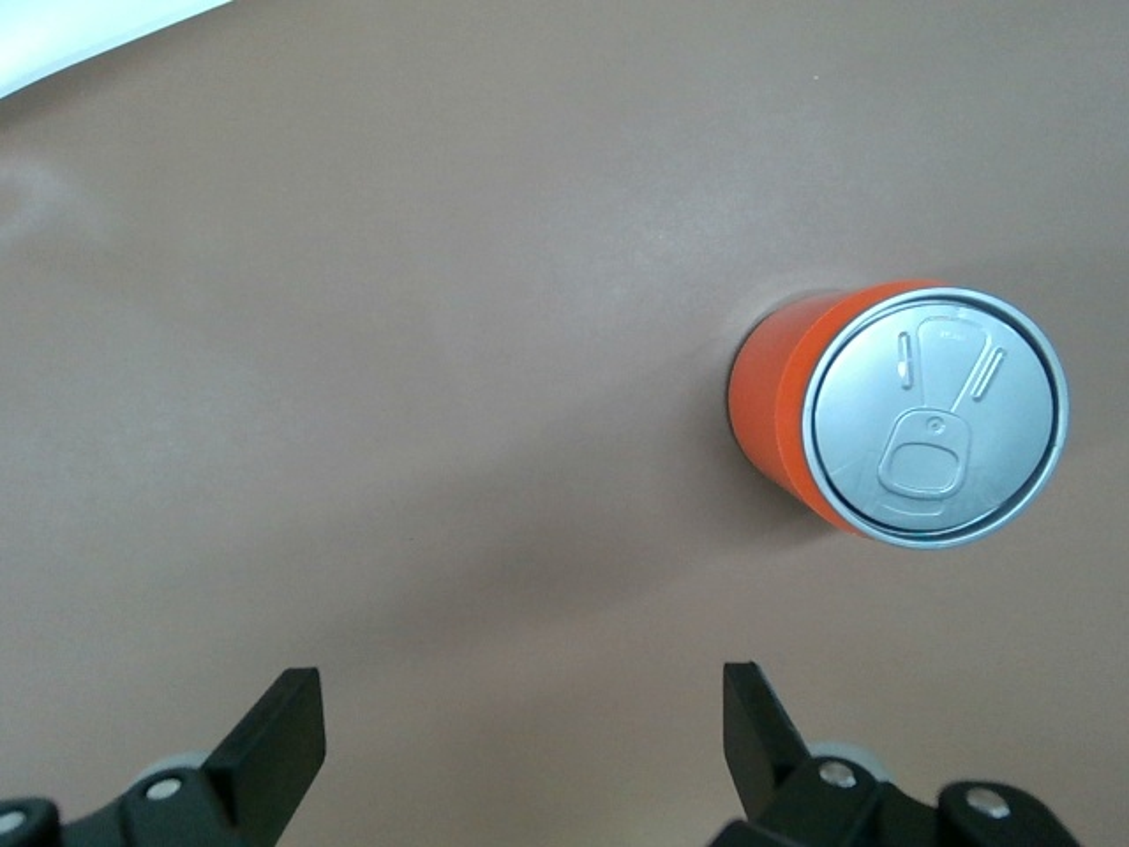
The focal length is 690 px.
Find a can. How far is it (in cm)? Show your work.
Pixel: (904, 404)
Endpoints: (864, 536), (931, 282)
Size in the image = sqrt((931 - 864)**2 + (536 - 282)**2) = 263 px
True size ~ 16.4 cm
Depth = focal length * true size / size in the image = 690 * 16.4 / 263 = 43.0 cm
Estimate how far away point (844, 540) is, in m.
0.641
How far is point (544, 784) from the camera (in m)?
0.688
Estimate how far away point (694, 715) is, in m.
0.671
